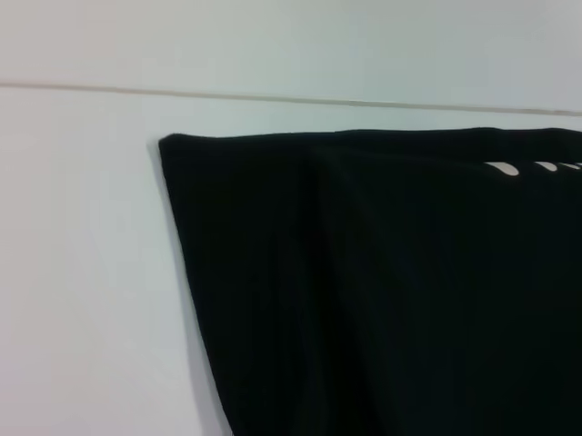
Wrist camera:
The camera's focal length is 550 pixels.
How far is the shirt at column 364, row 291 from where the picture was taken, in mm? About 253 mm.
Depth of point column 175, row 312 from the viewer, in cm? About 23.8 cm.
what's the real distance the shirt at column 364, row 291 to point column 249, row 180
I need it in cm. About 8.0 cm.
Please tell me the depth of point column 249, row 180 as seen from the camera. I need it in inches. About 11.0 in.
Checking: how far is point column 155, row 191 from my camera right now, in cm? About 26.9 cm.
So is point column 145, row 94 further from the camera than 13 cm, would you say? Yep.
